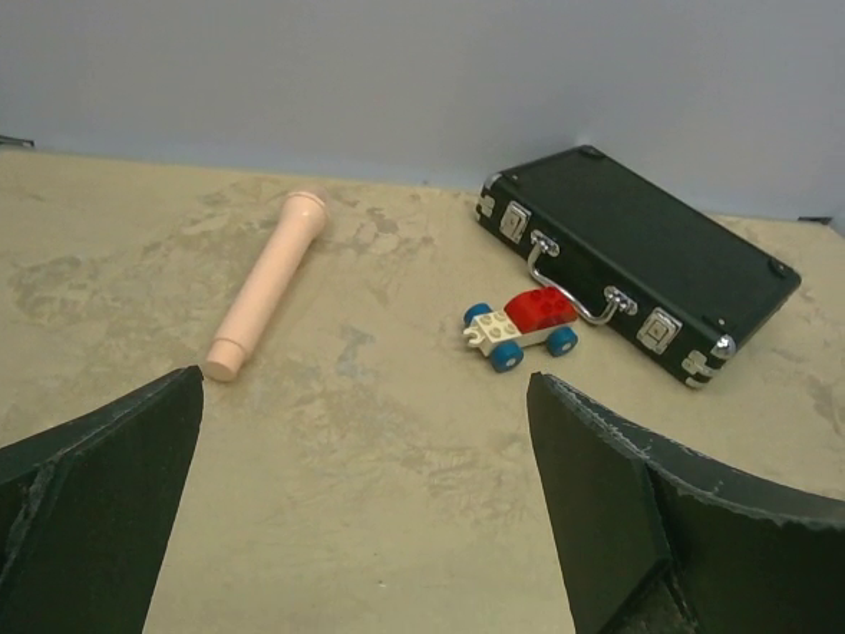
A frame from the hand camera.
sideways offset the small brick toy car vs gripper
Measure in m. Digits only. Count right as positive.
Answer: 0.133
From where this photo was taken, how far away is the small brick toy car? Measure in m. Digits only.
Answer: 0.485
